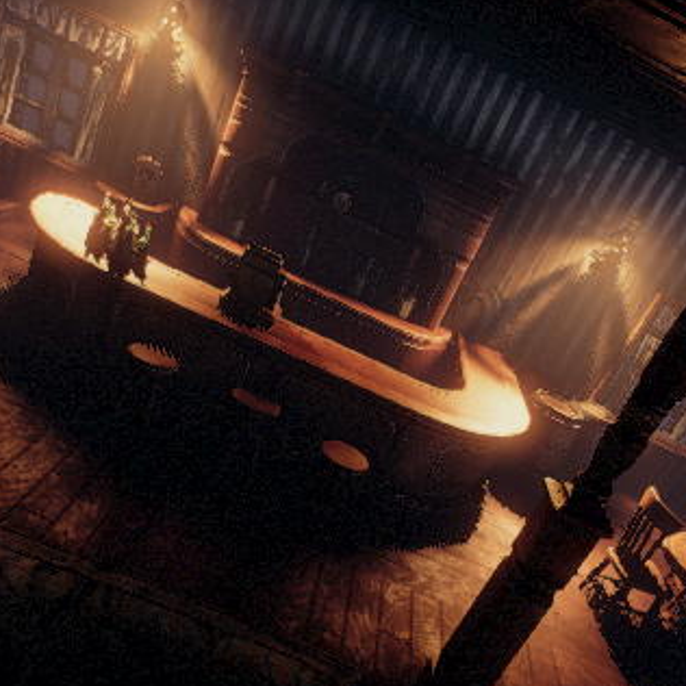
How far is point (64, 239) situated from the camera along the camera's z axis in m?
5.93

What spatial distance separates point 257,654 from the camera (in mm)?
3950

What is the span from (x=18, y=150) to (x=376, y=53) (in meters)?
4.24

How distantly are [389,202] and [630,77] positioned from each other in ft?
10.4

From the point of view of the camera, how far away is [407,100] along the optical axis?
789 centimetres

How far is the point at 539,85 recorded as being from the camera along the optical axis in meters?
7.61

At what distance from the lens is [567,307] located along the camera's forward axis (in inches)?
329

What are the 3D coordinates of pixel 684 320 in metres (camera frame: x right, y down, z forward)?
(1.66, -0.10, 3.33)

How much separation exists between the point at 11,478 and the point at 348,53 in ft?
18.3

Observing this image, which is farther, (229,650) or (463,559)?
(463,559)

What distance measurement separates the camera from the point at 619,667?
17.5 feet

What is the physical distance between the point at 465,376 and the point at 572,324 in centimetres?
203

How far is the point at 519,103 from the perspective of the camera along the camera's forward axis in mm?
7763

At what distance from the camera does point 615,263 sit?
7.88 m

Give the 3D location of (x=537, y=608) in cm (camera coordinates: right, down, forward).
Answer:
(112, 154, 381)

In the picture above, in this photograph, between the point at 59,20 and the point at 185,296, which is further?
the point at 59,20

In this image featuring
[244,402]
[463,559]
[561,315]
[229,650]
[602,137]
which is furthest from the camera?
[561,315]

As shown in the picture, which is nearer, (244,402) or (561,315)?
(244,402)

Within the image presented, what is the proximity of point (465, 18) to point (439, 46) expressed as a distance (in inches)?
29.3

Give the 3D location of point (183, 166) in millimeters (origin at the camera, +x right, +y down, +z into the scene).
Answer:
(-1813, -1976, 8373)

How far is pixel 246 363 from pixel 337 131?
3059mm

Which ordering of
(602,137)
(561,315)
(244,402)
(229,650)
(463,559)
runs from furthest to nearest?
(561,315) > (602,137) > (463,559) > (244,402) > (229,650)

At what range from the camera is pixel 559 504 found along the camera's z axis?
11.9ft
